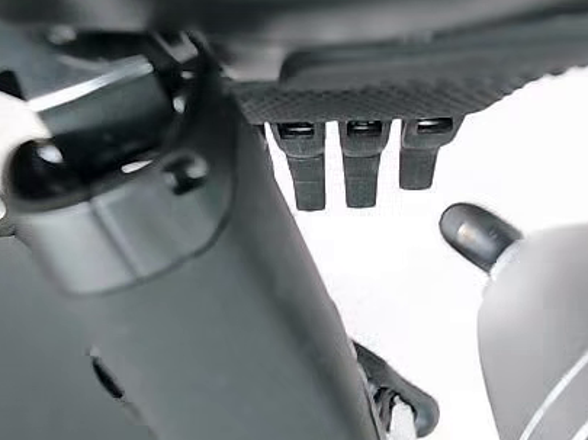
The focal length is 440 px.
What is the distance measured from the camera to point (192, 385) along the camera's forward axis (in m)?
0.07

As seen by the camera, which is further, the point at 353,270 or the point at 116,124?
the point at 353,270

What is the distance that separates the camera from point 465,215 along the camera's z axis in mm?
541

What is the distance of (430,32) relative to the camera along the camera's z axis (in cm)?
5.5

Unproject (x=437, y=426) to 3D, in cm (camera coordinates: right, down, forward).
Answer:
(19.9, 28.6, 57.7)

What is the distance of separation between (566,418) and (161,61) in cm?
15.1

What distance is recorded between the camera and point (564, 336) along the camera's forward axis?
0.16 meters

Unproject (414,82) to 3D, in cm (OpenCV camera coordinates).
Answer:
(2.0, -2.3, 7.5)

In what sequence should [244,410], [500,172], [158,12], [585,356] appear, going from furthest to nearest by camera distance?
[500,172]
[585,356]
[244,410]
[158,12]

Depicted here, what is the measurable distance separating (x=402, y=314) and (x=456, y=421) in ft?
0.54

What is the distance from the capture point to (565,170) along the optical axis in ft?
1.67

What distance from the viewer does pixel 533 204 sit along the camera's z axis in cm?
52.2

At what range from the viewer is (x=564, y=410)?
0.441 feet

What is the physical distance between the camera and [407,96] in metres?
0.09

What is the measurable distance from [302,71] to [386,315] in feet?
1.80

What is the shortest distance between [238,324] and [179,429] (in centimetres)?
2.3

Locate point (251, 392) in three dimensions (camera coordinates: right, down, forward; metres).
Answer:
(-0.007, 0.029, 0.071)

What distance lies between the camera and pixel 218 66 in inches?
2.51

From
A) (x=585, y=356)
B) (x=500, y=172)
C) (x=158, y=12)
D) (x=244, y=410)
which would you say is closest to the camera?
(x=158, y=12)

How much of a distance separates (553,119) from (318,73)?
54.7 centimetres

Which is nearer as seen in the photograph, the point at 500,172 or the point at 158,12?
the point at 158,12

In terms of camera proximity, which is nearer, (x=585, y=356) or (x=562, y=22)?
(x=562, y=22)
